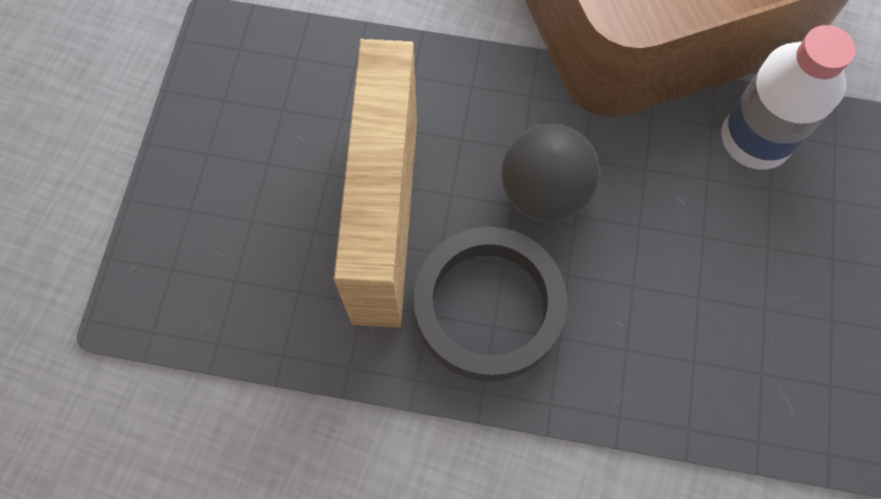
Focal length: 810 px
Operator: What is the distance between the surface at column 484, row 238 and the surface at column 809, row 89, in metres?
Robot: 0.22 m
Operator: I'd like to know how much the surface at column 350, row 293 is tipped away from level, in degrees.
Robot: 90 deg
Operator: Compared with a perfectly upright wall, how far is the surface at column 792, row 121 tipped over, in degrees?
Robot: 0 deg
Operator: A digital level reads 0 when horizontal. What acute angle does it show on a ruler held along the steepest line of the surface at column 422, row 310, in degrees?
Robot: 0 deg
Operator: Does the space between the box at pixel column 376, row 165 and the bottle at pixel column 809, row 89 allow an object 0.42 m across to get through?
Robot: nope
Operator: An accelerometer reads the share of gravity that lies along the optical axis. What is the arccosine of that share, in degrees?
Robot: 20 deg
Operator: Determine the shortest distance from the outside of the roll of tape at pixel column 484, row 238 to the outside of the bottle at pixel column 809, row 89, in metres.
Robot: 0.16 m
